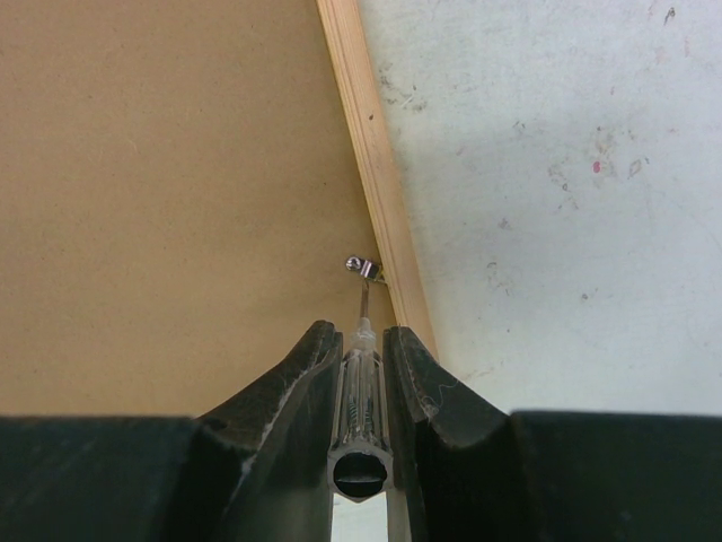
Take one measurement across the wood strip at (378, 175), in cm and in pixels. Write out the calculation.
Physical size ≈ 1.7 cm
Edge pixels: (361, 180), (397, 171)
Size in the image = √((397 - 361)² + (180 - 171)²) = 37 px
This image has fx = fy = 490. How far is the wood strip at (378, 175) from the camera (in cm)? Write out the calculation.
Distance from the camera = focal length · physical size / size in the image = 490 · 1.7 / 37 = 22.5 cm
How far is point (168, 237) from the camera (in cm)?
21.6
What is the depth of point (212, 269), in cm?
22.2
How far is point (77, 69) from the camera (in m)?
0.195
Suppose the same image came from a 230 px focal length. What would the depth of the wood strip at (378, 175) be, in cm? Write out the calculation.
Distance from the camera = focal length · physical size / size in the image = 230 · 1.7 / 37 = 10.6 cm
